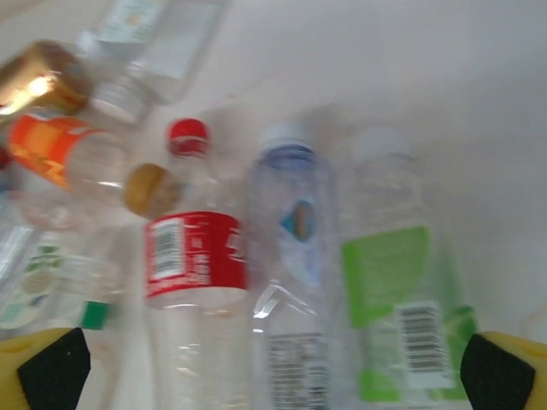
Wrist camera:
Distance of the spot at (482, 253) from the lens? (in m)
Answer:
0.212 metres
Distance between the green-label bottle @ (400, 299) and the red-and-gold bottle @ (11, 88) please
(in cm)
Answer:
37.1 centimetres
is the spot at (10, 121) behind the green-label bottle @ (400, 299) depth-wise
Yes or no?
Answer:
yes
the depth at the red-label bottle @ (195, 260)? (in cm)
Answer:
21.3 centimetres
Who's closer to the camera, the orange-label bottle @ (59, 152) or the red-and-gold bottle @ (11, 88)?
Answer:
the orange-label bottle
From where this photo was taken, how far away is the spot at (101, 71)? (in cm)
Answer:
33.6 centimetres
